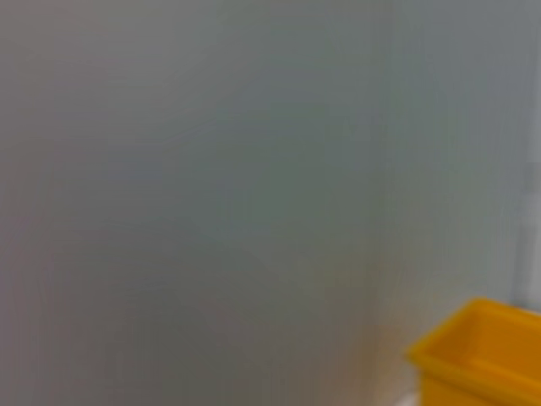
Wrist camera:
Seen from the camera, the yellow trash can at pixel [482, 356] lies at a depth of 47.8 cm.
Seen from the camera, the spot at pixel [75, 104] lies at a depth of 22.7 cm.
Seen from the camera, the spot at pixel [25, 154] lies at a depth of 21.7 cm.
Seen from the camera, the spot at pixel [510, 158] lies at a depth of 62.0 cm.
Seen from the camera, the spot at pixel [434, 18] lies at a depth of 43.0 cm.
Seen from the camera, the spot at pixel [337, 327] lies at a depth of 41.3 cm.
